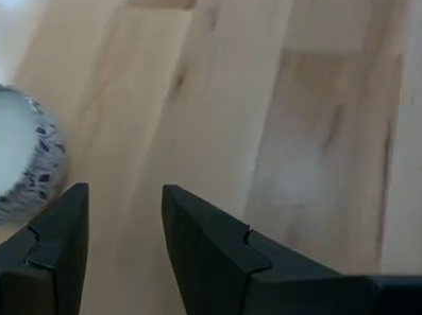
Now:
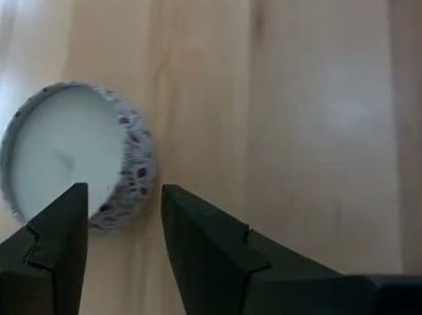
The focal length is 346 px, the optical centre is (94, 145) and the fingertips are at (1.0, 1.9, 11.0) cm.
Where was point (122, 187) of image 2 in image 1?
[22, 185]
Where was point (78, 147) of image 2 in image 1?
out of view
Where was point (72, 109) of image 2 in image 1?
[3, 110]
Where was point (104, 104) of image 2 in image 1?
[28, 112]
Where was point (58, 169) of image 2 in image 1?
out of view
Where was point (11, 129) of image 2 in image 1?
out of view
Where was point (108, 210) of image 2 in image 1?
[4, 202]
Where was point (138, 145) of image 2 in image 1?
[47, 154]
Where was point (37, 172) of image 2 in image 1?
out of view
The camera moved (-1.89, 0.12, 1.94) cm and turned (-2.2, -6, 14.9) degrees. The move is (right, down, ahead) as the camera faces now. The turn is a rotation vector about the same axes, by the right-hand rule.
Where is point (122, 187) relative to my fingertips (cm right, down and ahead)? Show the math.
Match in image 1: (22, 185)
Lens distortion: small
Corrected for the turn = (22, 185) rotated by (2.2, 6, -14.9) degrees = (70, 183)
Parallax in x = 70 − 122 = -52 px
Pixels from centre = 70 − 94 = -24 px
Depth = (focal length × move right − pixels from centre × move ahead) / parallax = (346 × (-1.89) − (-24) × 1.94) / (-52) = (-653.94 − (-46.56)) / (-52) = -607.38 / (-52) = 11.7 cm
Right of the camera = (x − centre x) × depth / focal length = (122 − 94) × 11.7 / 346 = 0.9 cm
Down from the camera = (y − centre y) × depth / focal length = (187 − 145) × 11.7 / 346 = 1.4 cm
Offset = (right, down, depth) − fingertips = (0.9, 1.4, 11.7) − (1.0, 1.9, 11.0) = (-0.1, -0.5, 0.7) cm
Between the fingers? maybe
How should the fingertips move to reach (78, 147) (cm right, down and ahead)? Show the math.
Match in image 1: out of view, so can't triangulate
Depth ≈ 13.0 cm
Right of the camera = (x − centre x) × depth / focal length = (78 − 94) × 13.0 / 346 = -0.6 cm
Down from the camera = (y − centre y) × depth / focal length = (147 − 145) × 13.0 / 346 = 0.1 cm
Offset = (right, down, depth) − fingertips = (-0.6, 0.1, 13.0) − (1.0, 1.9, 11.0) = (-1.6, -1.8, 2.0) cm
Between the fingers? no
